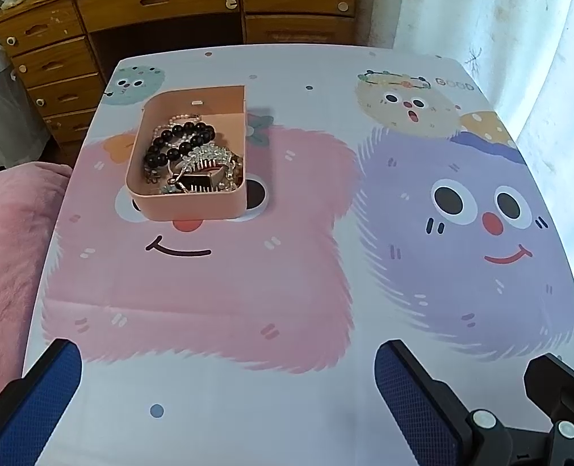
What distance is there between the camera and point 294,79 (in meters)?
0.51

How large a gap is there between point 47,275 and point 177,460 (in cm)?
24.7

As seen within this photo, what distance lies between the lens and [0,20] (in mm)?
689

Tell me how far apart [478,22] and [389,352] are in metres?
0.66

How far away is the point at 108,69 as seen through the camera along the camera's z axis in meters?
1.01

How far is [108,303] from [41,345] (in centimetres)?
9.0

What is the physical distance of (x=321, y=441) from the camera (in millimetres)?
263

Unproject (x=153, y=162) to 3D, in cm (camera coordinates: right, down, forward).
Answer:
(-15.4, -8.3, 38.0)

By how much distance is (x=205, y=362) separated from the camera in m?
0.29

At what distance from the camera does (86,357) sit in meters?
0.28

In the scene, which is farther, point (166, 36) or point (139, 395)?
point (166, 36)

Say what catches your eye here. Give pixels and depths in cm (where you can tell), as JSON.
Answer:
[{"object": "black bead bracelet", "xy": [176, 143]}, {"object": "silver hair comb", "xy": [206, 160], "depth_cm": 36.1}, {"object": "pink tray", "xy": [189, 206], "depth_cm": 34.8}, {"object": "table", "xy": [226, 444], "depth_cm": 25.7}]

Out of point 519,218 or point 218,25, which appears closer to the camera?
point 519,218

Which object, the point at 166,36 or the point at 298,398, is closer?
the point at 298,398

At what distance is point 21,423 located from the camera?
0.06 m

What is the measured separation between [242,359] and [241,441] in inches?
2.98

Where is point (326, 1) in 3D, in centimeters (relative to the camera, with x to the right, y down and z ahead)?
(14.6, -67.2, 85.9)

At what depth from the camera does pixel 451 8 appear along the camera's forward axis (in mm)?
545
